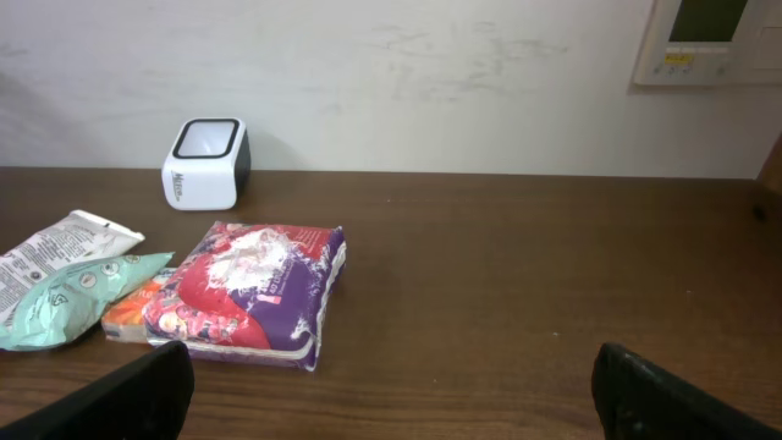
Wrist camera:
1. The mint pouch doesn't move. Which way, right or left, does the red-and-purple pack need to travel in the image to reach it?
Left
2. In the robot's view, is the red-and-purple pack wider than 10 inches?
No
